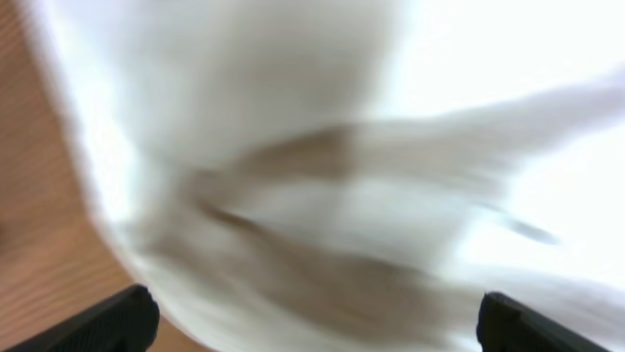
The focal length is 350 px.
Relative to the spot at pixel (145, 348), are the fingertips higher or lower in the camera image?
Higher.

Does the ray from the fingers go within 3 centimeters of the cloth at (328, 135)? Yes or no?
Yes.

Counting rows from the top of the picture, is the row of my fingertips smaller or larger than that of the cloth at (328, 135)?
Larger.

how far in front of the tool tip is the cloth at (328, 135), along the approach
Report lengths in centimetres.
10.1 centimeters.

